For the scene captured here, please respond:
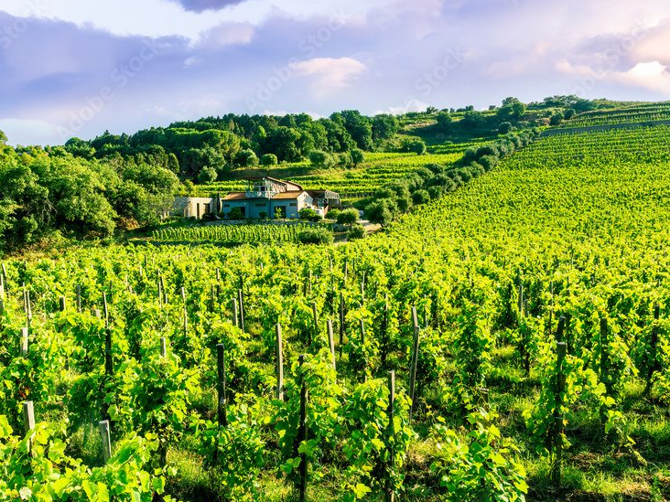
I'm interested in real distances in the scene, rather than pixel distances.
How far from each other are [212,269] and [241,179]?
64799 mm

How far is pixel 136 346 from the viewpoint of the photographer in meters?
8.55

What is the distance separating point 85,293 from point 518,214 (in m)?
40.1

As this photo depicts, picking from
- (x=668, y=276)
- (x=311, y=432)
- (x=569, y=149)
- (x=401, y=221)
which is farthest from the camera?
(x=569, y=149)

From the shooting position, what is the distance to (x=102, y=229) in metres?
41.8

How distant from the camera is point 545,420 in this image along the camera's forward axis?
6.06 m

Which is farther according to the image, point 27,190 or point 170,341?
point 27,190

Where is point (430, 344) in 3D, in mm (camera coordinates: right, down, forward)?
(1772, 1723, 8351)

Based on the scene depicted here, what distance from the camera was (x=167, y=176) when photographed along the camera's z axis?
5151 centimetres

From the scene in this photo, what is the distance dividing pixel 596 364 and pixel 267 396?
19.2 feet

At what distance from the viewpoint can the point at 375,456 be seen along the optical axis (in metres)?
5.26

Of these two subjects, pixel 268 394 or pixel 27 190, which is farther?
pixel 27 190

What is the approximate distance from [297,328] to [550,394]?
6780 millimetres

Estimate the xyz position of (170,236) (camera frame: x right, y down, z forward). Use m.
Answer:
(-16.21, -1.46, 45.49)

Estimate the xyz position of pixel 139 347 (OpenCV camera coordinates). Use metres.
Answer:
(-3.53, 1.74, 8.37)

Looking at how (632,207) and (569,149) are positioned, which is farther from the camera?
(569,149)

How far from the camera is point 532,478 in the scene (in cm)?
597

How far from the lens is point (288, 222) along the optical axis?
4973 centimetres

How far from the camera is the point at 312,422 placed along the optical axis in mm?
5539

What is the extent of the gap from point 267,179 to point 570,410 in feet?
181

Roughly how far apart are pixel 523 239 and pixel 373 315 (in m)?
26.0

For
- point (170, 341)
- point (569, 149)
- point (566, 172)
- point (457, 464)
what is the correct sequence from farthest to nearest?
point (569, 149), point (566, 172), point (170, 341), point (457, 464)

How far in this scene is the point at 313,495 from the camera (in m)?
5.65
